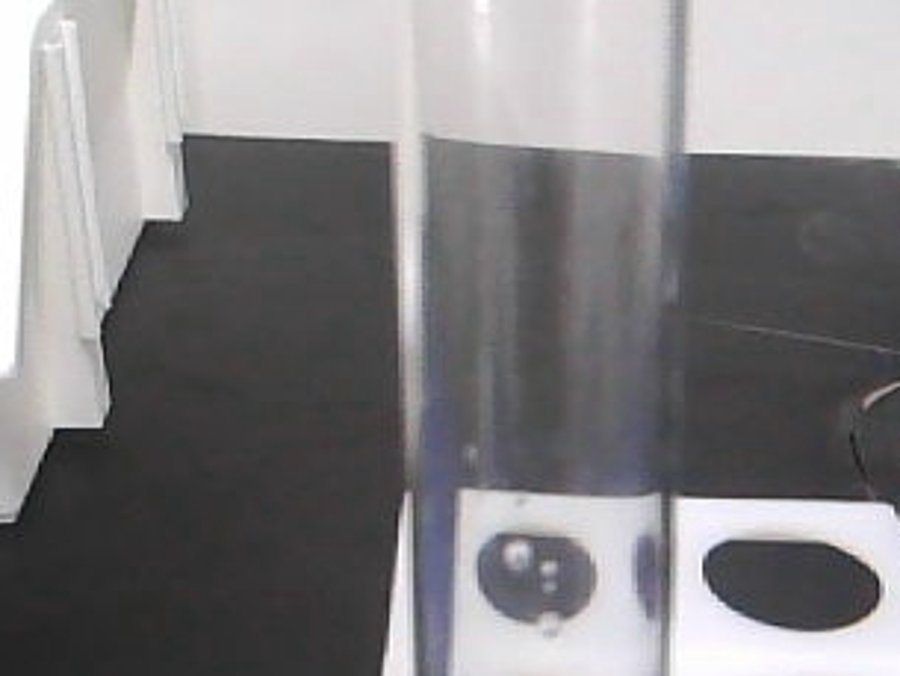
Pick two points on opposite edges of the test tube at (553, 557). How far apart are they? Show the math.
True span: about 1.7 cm
Edge pixels: (414, 557), (668, 557)
Span in the image = 668 - 414 = 254 px
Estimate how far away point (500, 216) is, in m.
0.09
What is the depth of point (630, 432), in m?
0.09
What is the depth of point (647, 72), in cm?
8.8
